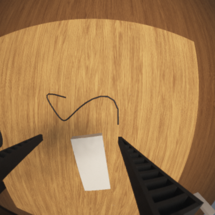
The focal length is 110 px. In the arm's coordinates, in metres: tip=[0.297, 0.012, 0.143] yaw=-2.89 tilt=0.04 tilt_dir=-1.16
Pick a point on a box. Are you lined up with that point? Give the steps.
Box: pixel (91, 161)
Spot straight below the gripper: (88, 120)
Error right in the image ~ 0.008 m
Error up in the image ~ -0.095 m
Image right, in the arm's axes = (cos(yaw), sin(yaw)) = (cos(-2.89), sin(-2.89)) = (-0.969, -0.249)
Image up, in the arm's axes = (-sin(yaw), cos(yaw)) = (0.249, -0.969)
Move = error right * image right + error up * image up = 0.008 * (-0.969, -0.249) + (-0.095) * (0.249, -0.969) = (-0.031, 0.090) m
Goal = tip + move = (0.297, 0.012) + (-0.031, 0.090) = (0.266, 0.102) m
Length of the move = sqrt((-0.031)**2 + 0.090**2) = 0.095 m
Lined up (within 0.02 m)? 0.095 >= 0.02, so no
